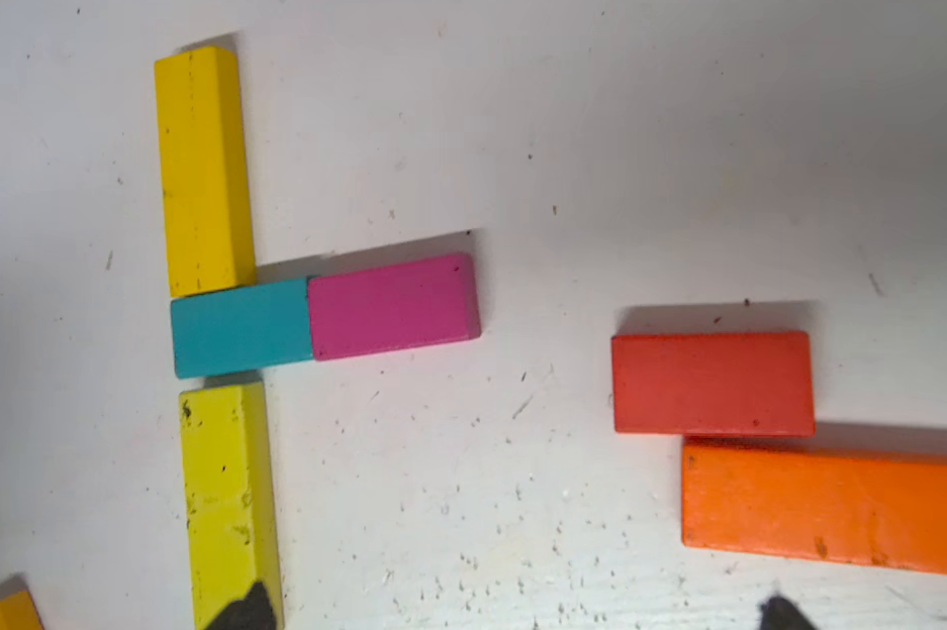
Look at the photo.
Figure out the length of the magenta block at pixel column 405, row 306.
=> 6.2 cm
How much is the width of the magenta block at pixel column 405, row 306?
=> 2.7 cm
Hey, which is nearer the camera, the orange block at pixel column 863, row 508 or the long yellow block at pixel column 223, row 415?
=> the orange block
